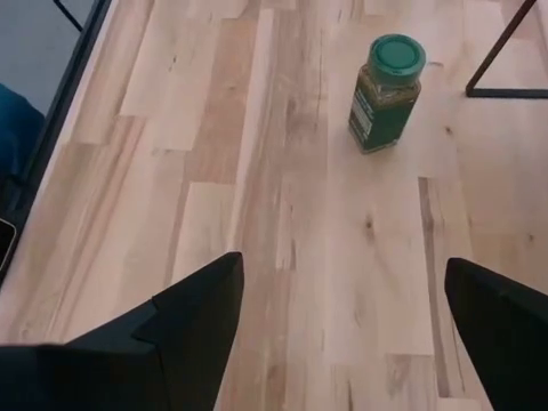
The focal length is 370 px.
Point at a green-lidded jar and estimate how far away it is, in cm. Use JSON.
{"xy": [387, 83], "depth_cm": 29.5}
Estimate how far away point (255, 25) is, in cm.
44.8
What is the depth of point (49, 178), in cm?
35.2
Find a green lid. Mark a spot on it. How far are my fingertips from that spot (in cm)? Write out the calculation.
Where the fingertips would meet: at (348, 271), depth: about 10.9 cm
Green lid: at (397, 58), depth: about 28.7 cm
Forward = object depth - fingertip depth = 28.7 - 10.9 = 17.8 cm
Right of the fingertips: about 5.6 cm
Down from the fingertips: about -13.5 cm
Straight-line distance = sqrt(forward^2 + right^2 + down^2) = sqrt(17.8^2 + 5.6^2 + (-13.5)^2) = 23.0 cm
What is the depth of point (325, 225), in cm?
34.3
